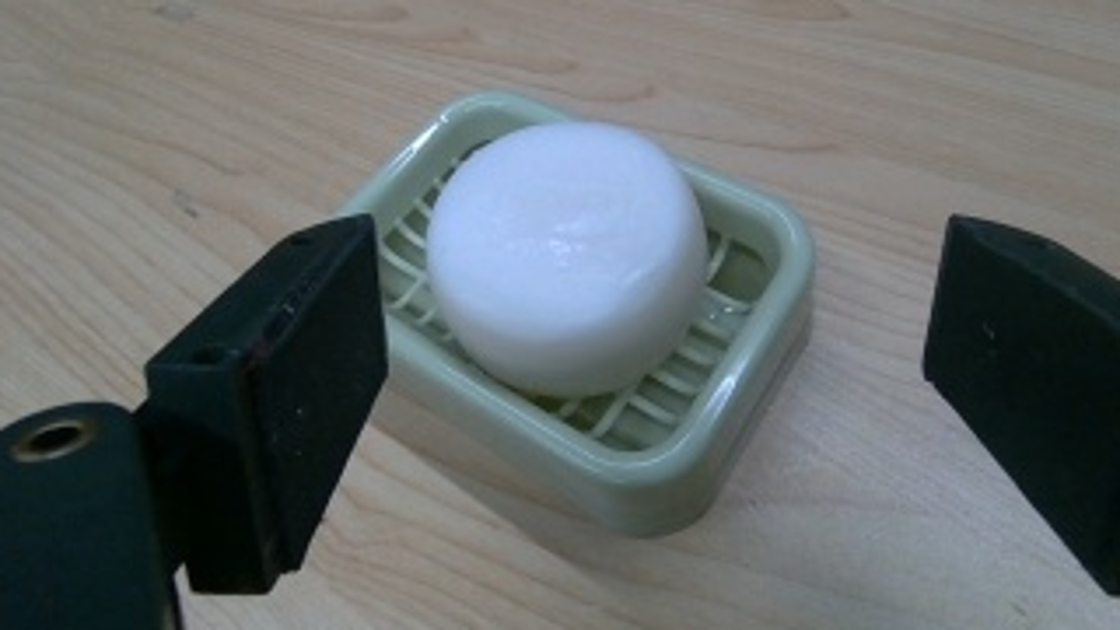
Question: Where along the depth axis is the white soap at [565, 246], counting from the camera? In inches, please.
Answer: About 6.7 inches

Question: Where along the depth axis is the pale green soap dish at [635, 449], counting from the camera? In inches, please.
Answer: About 6.8 inches

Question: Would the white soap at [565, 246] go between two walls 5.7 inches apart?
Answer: Yes

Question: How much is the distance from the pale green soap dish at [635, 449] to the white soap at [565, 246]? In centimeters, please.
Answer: About 4.9 centimeters

